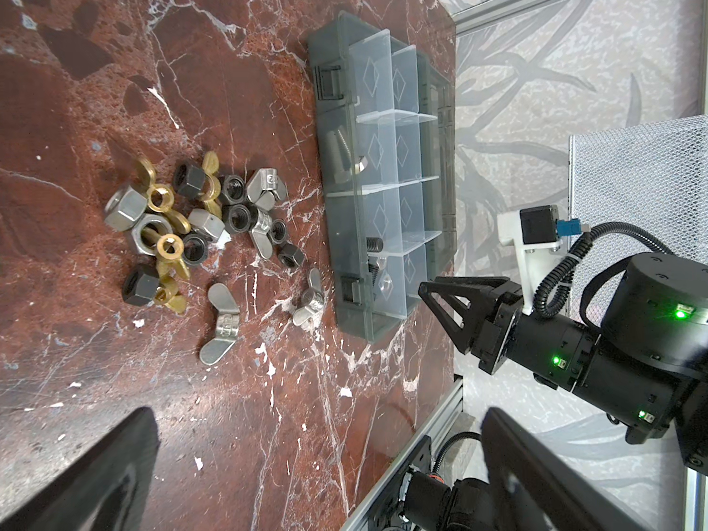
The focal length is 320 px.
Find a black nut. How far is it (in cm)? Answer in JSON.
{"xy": [141, 284], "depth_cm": 18.4}
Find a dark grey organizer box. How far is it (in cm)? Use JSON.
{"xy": [382, 95], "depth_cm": 33.6}
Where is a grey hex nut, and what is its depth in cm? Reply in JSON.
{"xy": [125, 206], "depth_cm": 17.4}
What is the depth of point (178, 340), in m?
0.223
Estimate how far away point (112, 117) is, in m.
0.188
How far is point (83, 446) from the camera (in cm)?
18.1
